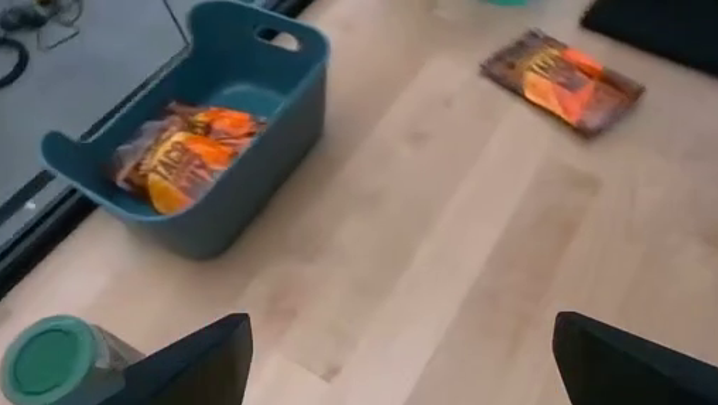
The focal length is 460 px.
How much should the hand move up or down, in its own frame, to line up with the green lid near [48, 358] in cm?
down: 6.1

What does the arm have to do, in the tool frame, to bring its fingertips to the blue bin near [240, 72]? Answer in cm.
left: 11.8, up: 7.3, forward: 36.4

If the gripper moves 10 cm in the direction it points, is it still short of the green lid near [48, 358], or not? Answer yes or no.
No

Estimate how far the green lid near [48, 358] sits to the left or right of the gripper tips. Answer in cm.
left: 15.4

